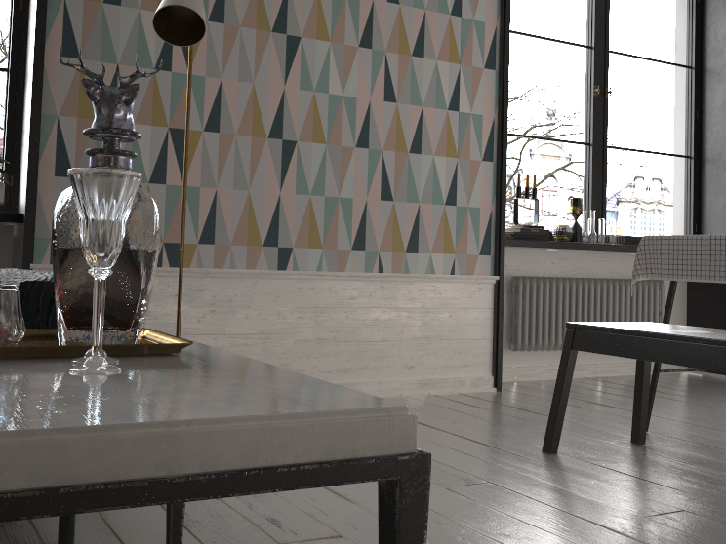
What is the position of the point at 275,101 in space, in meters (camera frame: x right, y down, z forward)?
(-0.40, -0.78, 3.90)

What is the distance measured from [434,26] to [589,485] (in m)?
2.55

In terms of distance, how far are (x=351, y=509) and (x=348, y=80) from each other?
7.71ft

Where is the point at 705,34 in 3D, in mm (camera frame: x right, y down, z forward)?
(2231, -1544, 5496)

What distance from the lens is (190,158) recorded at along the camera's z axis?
3720 mm

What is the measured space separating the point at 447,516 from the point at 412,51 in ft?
8.66

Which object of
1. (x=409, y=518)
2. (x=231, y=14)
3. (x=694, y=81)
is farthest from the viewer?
(x=694, y=81)

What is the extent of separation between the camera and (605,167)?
514 centimetres

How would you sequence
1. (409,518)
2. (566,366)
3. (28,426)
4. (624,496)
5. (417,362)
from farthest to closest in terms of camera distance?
(417,362)
(566,366)
(624,496)
(409,518)
(28,426)

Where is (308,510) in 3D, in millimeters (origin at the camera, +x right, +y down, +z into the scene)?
(-139, 614, 2280)

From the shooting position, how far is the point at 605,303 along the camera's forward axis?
16.8 feet

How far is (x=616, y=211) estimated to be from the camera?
154 ft

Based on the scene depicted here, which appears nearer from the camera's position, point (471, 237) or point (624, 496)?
point (624, 496)

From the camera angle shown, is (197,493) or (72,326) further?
(72,326)

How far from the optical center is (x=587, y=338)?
2.91 meters

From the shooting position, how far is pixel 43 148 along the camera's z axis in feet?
11.3

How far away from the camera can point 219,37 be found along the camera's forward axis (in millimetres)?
3763

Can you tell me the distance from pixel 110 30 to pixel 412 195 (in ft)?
5.27

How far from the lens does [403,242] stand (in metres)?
4.25

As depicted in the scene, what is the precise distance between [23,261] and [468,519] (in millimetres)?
2068

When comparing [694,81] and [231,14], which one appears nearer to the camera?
[231,14]

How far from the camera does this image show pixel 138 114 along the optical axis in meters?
3.61

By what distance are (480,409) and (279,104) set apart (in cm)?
165
